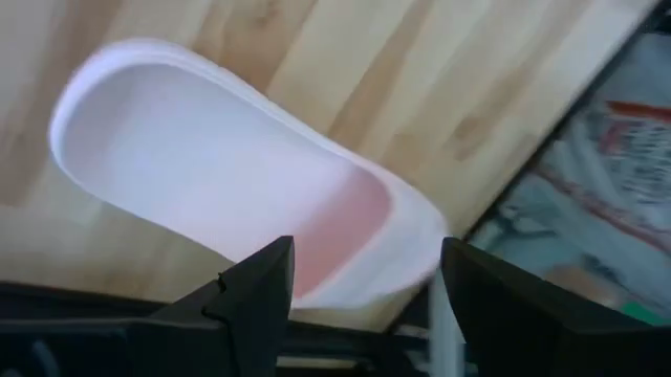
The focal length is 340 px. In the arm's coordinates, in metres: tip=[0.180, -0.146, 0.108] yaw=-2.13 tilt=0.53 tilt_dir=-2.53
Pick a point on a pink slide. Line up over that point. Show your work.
Pink slide: at (175, 142)
Spot straight below the gripper: (256, 126)
Error right in the picture ≈ -0.047 m
Error up in the picture ≈ -0.001 m
Picture right, in the arm's axes = (cos(yaw), sin(yaw)) = (cos(-2.13), sin(-2.13)) = (-0.531, -0.848)
Picture up, in the arm's axes = (-sin(yaw), cos(yaw)) = (0.848, -0.531)
Move = error right * picture right + error up * picture up = -0.047 * (-0.531, -0.848) + (-0.001) * (0.848, -0.531) = (0.024, 0.040) m
Target = tip + move = (0.180, -0.146) + (0.024, 0.040) = (0.204, -0.106) m
Length of the move = sqrt(0.024^2 + 0.040^2) = 0.047 m
Lined up to begin with (within 0.02 m)? 0.047 >= 0.02, so no
